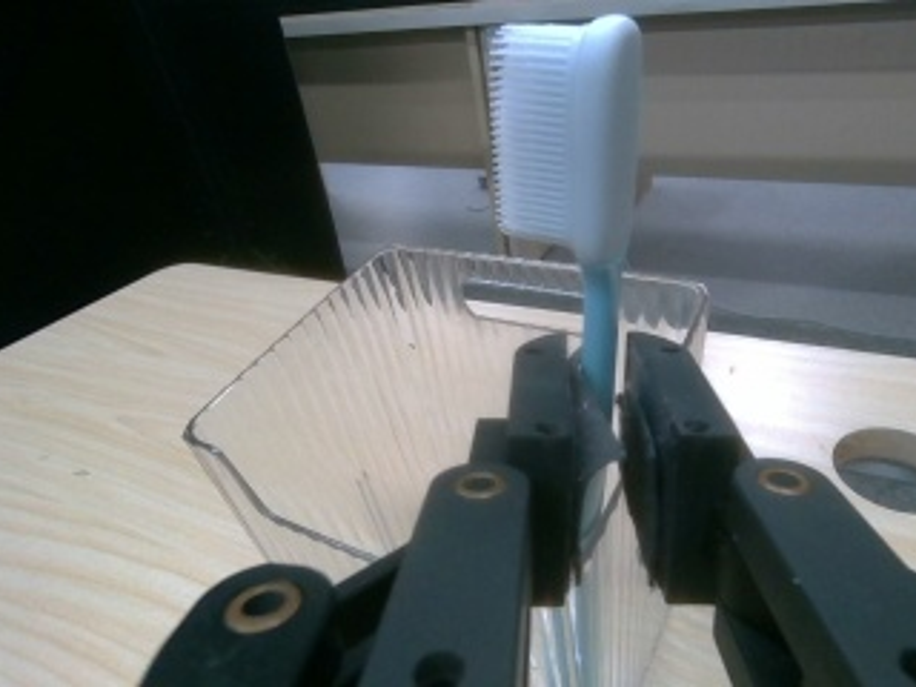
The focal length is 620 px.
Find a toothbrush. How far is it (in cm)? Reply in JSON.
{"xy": [565, 67], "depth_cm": 8.0}
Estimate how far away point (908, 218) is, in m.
1.95
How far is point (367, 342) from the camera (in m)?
0.20
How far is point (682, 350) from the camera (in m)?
0.10
